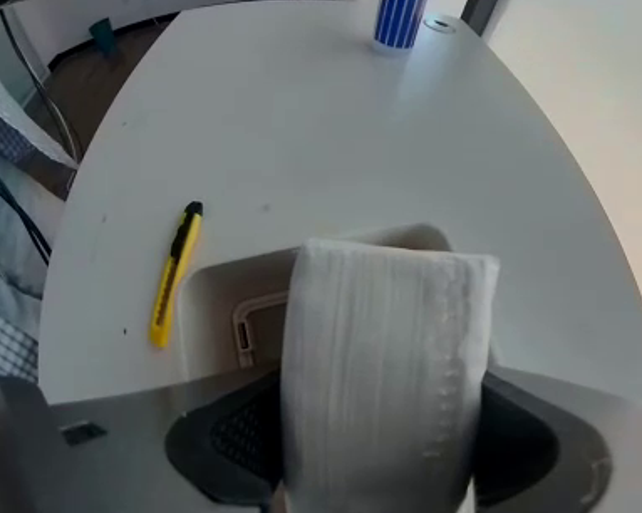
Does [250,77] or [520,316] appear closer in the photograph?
[520,316]

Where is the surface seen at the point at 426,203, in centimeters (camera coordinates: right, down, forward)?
(8.7, -4.5, 19.6)

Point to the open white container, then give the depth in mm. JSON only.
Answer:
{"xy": [243, 312], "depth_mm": 170}

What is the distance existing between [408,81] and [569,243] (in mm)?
267

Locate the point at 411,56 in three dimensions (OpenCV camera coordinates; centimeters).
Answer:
(11.4, -28.7, 28.5)

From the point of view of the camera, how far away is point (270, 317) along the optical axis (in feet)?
0.551

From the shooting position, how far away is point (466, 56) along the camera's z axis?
296 millimetres

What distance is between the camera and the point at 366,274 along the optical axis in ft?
0.221

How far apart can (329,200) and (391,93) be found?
0.167m

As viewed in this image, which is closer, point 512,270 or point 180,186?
point 512,270

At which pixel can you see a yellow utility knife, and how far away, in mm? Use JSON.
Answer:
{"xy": [176, 272], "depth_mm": 175}

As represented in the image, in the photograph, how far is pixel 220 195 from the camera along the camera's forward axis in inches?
8.09

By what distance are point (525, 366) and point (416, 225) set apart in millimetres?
142

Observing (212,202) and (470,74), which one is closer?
(212,202)

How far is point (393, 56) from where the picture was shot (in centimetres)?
27.8

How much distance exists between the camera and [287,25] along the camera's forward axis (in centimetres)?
31.9

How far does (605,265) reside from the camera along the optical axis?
163mm

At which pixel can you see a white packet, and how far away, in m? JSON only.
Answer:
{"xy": [384, 391], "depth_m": 0.059}

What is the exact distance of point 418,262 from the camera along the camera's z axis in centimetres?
6.4

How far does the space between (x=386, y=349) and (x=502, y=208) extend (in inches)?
8.27
